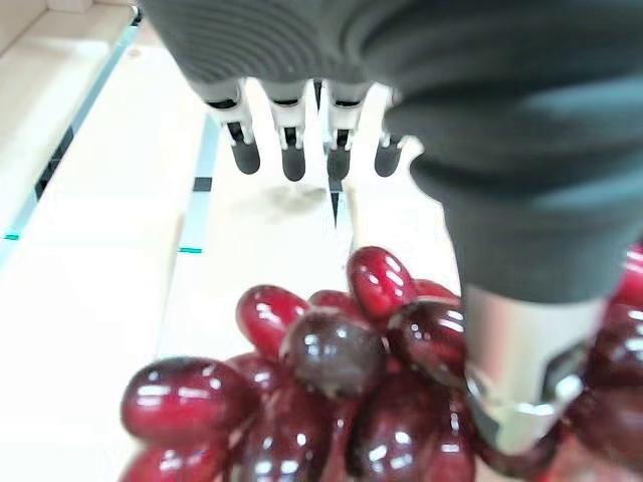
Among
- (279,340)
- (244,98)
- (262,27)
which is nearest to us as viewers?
(262,27)

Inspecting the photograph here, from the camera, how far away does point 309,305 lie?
0.117m

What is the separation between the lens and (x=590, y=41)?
0.038 m

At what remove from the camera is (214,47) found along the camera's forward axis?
0.258 ft

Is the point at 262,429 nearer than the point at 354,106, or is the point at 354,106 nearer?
the point at 262,429

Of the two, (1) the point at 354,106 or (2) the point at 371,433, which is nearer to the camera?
(2) the point at 371,433

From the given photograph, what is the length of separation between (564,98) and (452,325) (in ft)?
0.222

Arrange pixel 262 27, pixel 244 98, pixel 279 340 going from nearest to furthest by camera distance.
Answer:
pixel 262 27 < pixel 279 340 < pixel 244 98

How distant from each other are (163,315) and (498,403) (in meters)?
0.155

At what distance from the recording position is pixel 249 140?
0.166 meters

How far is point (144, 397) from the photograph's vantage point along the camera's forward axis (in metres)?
0.084

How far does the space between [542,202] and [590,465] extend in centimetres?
8.9

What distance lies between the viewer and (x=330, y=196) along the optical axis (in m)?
0.212

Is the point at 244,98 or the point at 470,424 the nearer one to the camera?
the point at 470,424

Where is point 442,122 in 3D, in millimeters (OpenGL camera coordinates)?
(19, 23, -52)

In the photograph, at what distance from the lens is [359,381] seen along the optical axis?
0.292 feet

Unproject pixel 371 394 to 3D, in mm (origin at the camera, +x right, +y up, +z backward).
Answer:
(13, -40, -93)

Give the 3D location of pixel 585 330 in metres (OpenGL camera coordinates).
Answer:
(0.052, -0.015, -0.064)

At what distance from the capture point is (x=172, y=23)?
0.074 m

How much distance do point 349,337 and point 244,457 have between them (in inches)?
1.67

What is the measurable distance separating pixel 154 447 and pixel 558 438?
4.54 inches

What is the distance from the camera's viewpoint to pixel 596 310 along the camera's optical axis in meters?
0.062

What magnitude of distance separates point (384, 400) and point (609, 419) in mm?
60
